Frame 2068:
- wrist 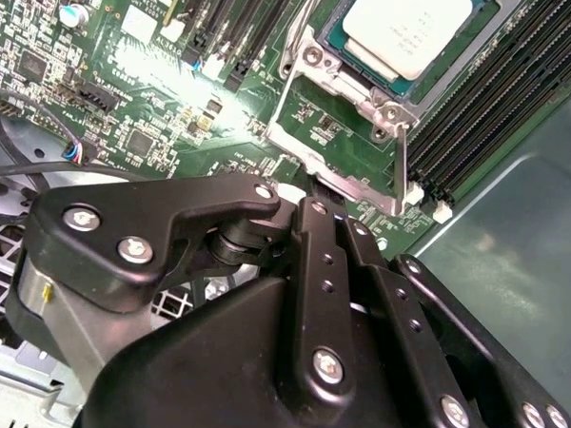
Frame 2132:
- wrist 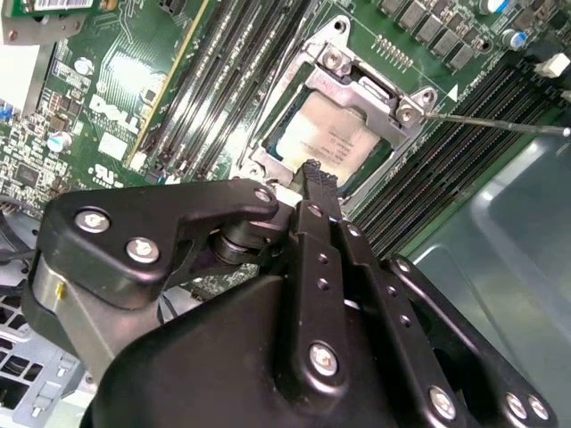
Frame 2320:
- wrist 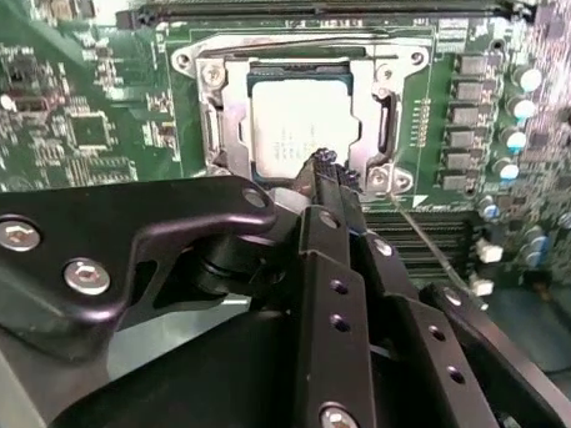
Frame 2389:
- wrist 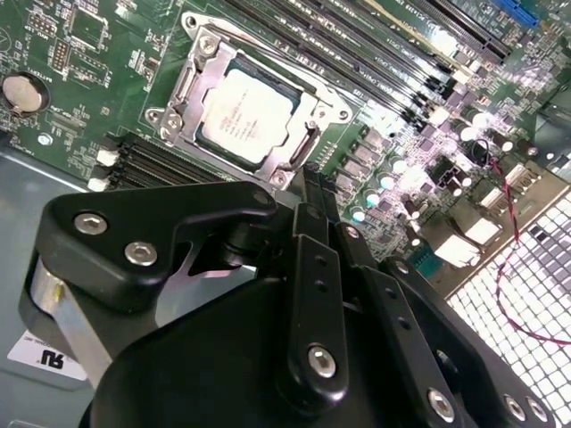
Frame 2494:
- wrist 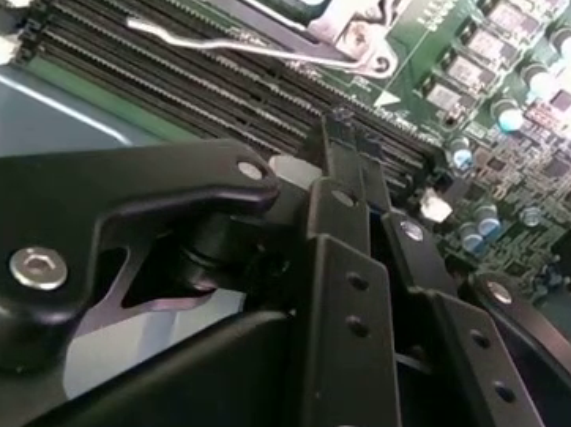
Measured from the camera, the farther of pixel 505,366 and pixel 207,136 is pixel 207,136.
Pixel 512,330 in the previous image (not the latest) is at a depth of 7 inches.
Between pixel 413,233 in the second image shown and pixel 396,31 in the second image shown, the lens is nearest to pixel 396,31 in the second image shown.
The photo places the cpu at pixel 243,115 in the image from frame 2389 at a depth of 8 inches.
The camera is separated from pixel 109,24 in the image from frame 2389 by 7 inches.
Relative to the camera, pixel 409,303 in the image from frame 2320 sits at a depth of 4 inches.
